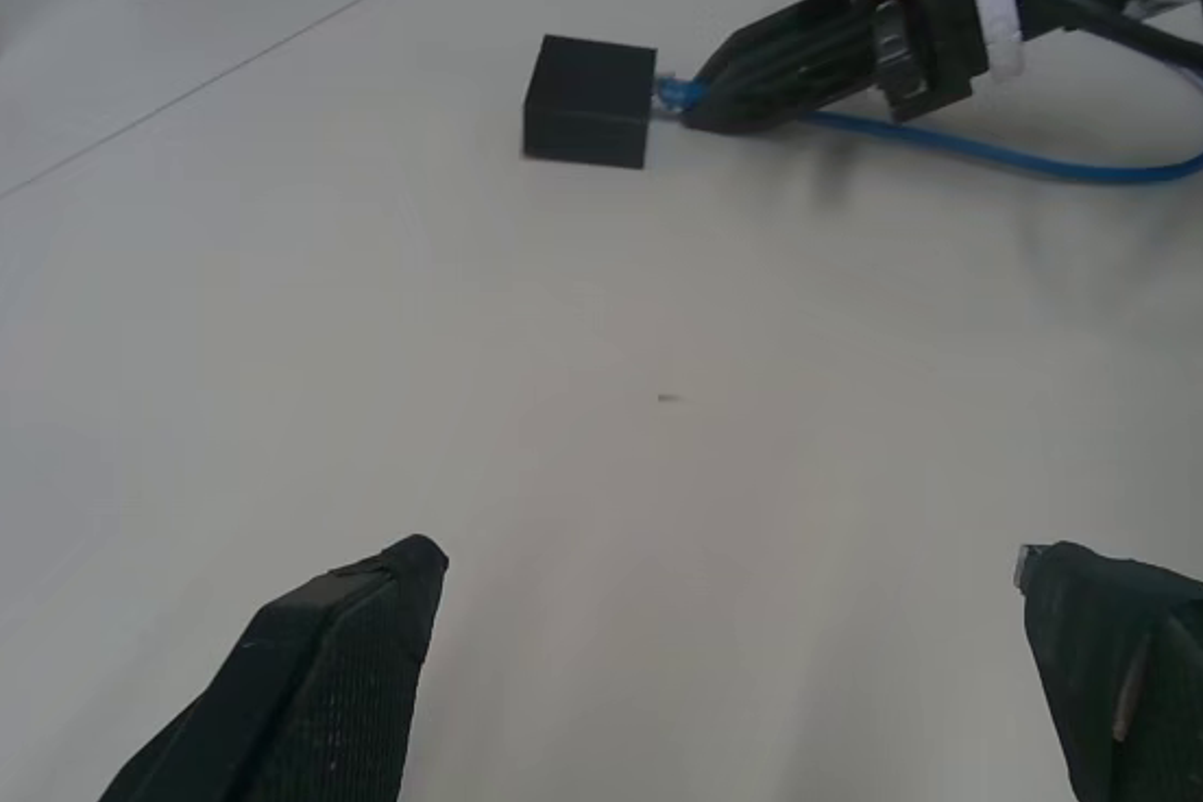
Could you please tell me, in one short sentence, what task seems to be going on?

A robot gripper seems to be plugging a blue cable into a small black box.

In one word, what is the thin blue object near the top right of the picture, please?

Cable

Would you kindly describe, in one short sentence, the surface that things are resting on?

Things are resting on a smooth, plain, whitish-grey surface.

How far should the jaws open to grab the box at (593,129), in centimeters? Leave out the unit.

4.3

